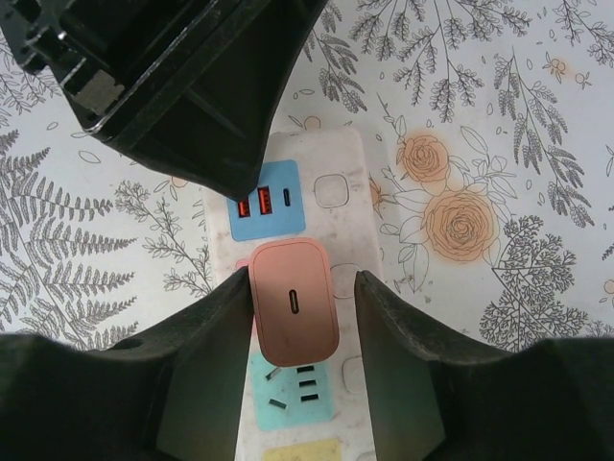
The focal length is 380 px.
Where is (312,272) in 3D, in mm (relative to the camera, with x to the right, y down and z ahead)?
(1, 15, 129)

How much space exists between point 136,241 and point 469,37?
0.219m

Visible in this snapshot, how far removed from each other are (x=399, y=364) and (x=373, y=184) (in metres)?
0.141

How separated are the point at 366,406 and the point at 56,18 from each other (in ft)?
0.558

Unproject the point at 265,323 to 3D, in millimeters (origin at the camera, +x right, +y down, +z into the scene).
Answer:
(-15, 32, 128)

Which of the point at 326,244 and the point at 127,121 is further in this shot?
the point at 326,244

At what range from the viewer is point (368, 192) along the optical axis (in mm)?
176

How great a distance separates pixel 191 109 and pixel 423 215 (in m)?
0.137

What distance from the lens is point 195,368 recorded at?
0.073m

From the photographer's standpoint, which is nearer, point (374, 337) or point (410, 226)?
point (374, 337)

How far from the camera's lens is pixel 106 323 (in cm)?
19.4

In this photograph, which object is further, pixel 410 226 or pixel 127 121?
pixel 410 226

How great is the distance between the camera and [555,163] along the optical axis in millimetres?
213

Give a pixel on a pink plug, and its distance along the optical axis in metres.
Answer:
[294,299], 0.128 metres

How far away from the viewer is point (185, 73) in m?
0.093

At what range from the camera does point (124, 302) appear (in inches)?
7.69

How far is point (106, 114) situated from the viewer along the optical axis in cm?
8.9

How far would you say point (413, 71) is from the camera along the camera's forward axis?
21.4 centimetres
